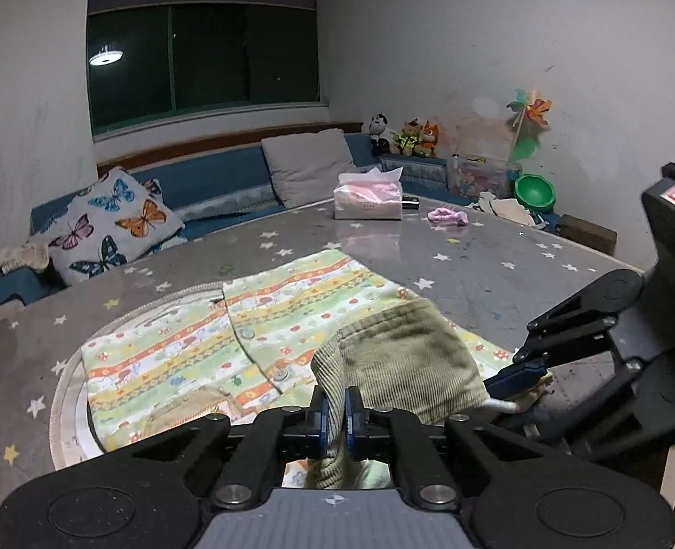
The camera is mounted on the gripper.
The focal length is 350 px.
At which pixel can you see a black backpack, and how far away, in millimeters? Black backpack not visible.
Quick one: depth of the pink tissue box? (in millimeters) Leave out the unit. 599
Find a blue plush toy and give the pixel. No blue plush toy in this image.
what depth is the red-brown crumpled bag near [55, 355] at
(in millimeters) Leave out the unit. No red-brown crumpled bag in this image.
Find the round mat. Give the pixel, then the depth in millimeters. [64, 393], 237 millimeters
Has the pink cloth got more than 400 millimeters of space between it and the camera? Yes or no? Yes.
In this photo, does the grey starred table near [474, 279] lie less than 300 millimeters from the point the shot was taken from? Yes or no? No.
